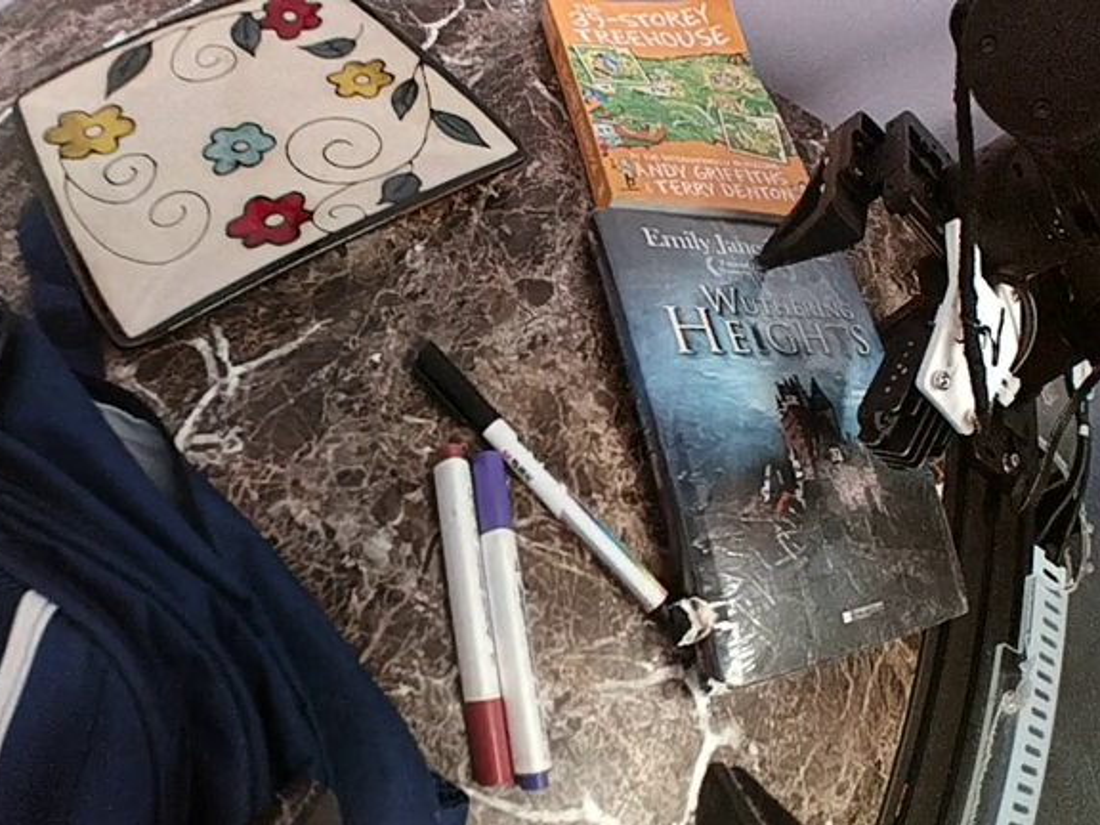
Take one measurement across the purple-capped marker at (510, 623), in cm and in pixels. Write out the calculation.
Actual size ≈ 12.2 cm
Edges: (485, 451), (535, 789)
Size in the image = √((535 - 485)² + (789 - 451)²) = 342 px
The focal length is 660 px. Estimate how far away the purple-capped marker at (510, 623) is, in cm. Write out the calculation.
Depth = focal length · actual size / size in the image = 660 · 12.2 / 342 = 23.5 cm
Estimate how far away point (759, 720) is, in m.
0.23
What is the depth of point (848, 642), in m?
0.23
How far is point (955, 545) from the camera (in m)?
0.29
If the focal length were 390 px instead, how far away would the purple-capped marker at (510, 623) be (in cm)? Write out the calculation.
Depth = focal length · actual size / size in the image = 390 · 12.2 / 342 = 13.9 cm
